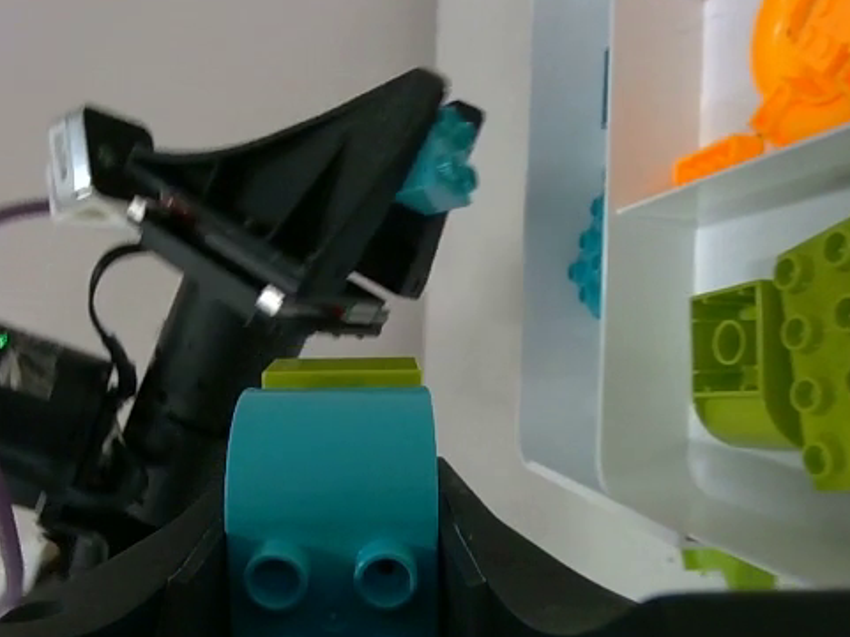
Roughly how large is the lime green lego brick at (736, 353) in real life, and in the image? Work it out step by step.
True span ≈ 4.6 cm
Opposite edges: (727, 289), (751, 446)
Apparent span = √((751 − 727)² + (446 − 289)²) = 159 px
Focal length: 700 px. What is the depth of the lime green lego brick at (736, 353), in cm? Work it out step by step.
Depth = focal length × true span ÷ apparent span = 700 × 4.6 ÷ 159 = 20.3 cm
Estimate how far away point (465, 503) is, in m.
0.11
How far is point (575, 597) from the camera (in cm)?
7.5
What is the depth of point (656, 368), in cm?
25.1
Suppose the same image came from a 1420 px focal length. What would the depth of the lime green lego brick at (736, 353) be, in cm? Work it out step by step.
Depth = focal length × true span ÷ apparent span = 1420 × 4.6 ÷ 159 = 41.1 cm
